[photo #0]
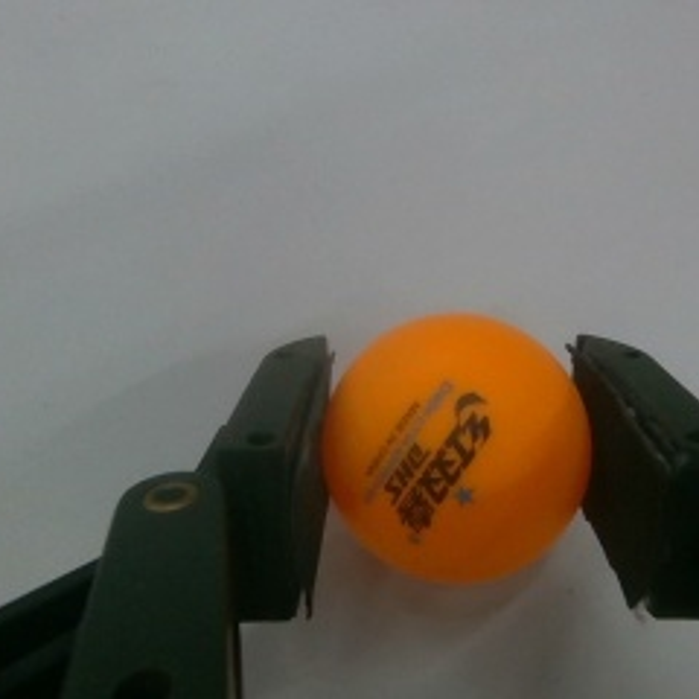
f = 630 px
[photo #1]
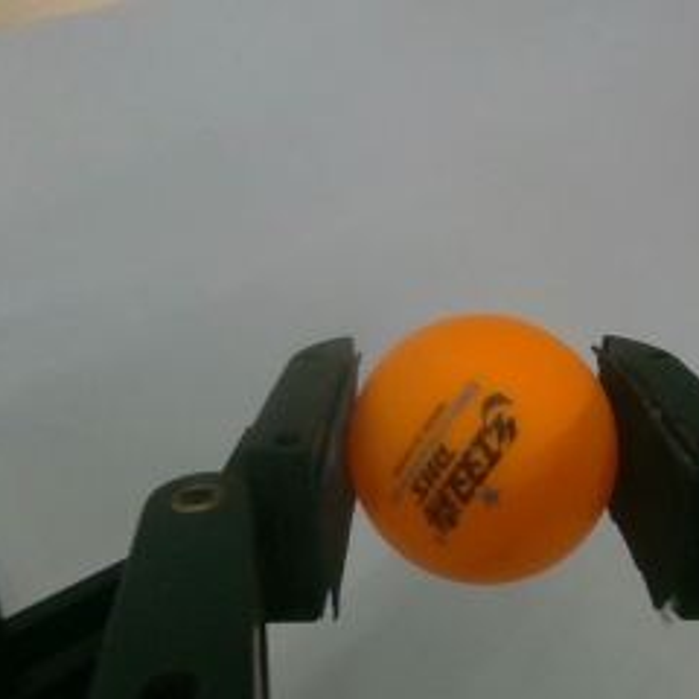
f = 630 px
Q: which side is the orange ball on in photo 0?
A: Right
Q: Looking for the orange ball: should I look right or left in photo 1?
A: Right
